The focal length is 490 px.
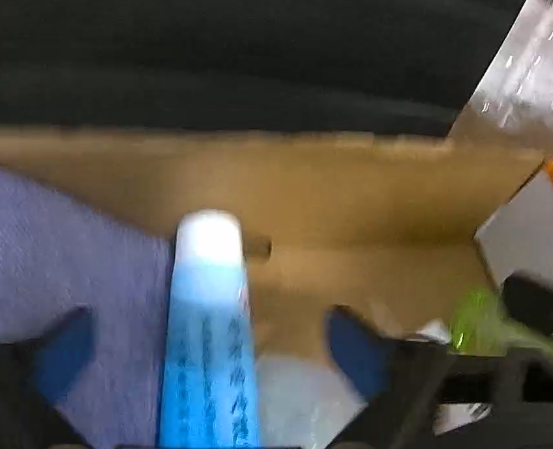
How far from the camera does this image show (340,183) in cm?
19.7

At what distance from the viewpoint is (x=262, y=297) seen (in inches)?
8.29

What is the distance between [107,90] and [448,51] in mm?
146

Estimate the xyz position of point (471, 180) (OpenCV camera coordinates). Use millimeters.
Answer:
(91, -19, 212)

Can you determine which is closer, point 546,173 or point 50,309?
point 50,309

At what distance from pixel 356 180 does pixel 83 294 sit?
11.4 cm

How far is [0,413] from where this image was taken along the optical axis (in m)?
0.066

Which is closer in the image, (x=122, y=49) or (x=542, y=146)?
(x=122, y=49)

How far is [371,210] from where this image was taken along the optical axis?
0.711ft

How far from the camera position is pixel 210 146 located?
169 mm

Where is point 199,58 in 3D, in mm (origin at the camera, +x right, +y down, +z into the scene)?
(-30, -66, 184)

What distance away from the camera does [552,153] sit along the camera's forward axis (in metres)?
0.338

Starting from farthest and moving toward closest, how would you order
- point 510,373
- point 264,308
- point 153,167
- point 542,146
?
point 542,146 > point 264,308 > point 153,167 > point 510,373

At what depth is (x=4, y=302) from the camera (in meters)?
0.128

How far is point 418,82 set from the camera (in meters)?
0.203

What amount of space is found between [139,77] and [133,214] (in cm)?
5.6

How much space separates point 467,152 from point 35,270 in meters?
0.174
